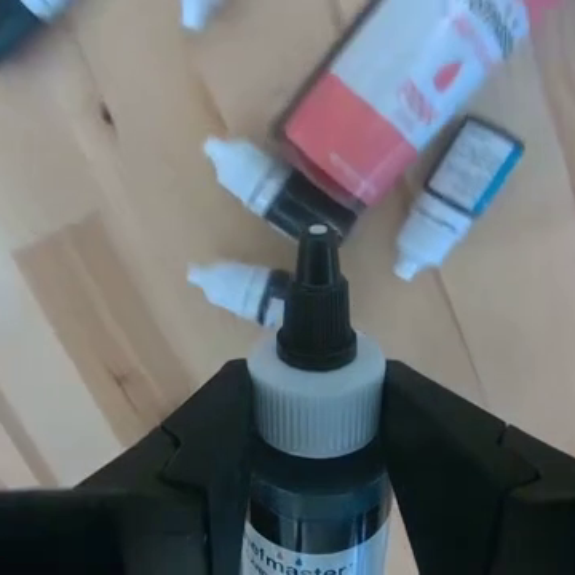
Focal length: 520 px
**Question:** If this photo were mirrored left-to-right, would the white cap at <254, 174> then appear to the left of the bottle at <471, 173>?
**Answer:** No

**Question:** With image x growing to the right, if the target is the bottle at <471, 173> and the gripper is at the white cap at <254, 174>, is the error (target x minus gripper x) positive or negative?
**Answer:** Positive

